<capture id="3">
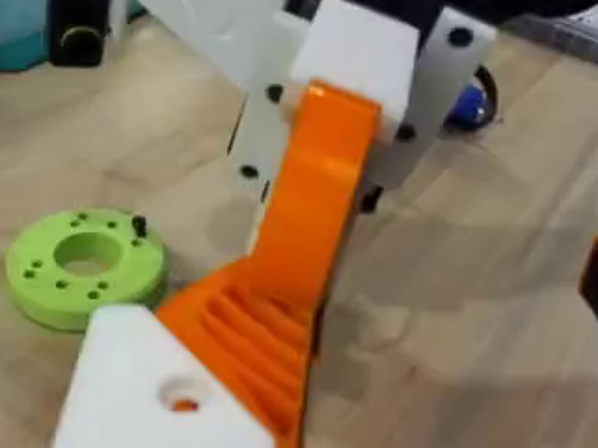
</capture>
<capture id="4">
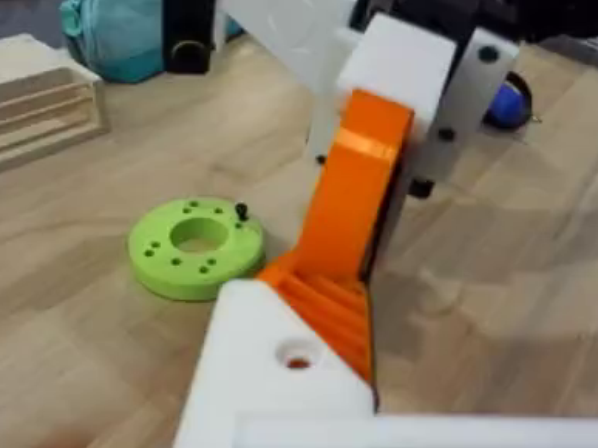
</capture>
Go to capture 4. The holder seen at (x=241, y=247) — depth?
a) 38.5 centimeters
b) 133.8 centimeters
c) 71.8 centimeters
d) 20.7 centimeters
a) 38.5 centimeters
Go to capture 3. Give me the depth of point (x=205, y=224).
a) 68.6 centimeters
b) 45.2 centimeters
b) 45.2 centimeters
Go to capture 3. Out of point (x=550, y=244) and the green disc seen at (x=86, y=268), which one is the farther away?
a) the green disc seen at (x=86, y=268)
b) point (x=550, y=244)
b) point (x=550, y=244)
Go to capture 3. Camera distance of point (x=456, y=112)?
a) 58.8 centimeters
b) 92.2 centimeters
a) 58.8 centimeters
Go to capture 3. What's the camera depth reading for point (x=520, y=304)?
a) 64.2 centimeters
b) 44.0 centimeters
b) 44.0 centimeters
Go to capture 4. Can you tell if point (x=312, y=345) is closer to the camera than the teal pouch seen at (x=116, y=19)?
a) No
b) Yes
b) Yes
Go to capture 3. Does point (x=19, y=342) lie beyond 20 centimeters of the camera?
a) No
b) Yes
b) Yes
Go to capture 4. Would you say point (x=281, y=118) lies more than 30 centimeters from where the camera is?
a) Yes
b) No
a) Yes
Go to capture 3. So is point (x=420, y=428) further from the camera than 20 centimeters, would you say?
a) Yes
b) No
a) Yes
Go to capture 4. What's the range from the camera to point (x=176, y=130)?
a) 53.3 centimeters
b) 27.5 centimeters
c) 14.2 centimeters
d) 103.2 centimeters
a) 53.3 centimeters
